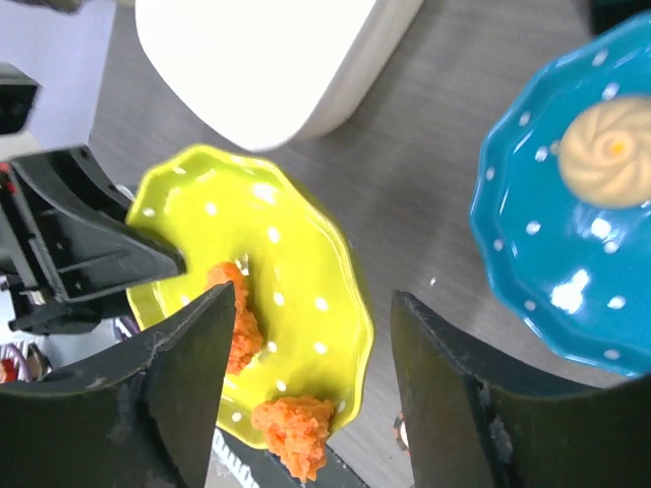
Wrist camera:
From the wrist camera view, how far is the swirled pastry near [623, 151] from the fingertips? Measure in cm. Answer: 18.3 centimeters
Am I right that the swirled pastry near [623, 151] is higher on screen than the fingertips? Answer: yes
